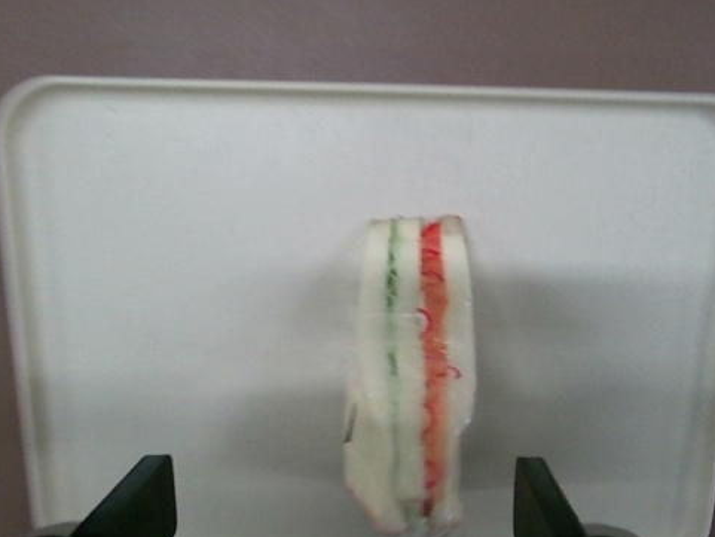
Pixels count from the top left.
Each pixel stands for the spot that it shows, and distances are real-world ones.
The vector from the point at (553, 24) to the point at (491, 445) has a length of 0.220 m.
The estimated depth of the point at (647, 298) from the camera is 0.295 m.
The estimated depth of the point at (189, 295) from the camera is 0.305 m.
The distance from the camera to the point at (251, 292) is 0.304 m.
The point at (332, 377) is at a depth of 0.310 m.
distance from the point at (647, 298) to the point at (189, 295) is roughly 0.240 m
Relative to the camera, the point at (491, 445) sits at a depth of 0.314 m.
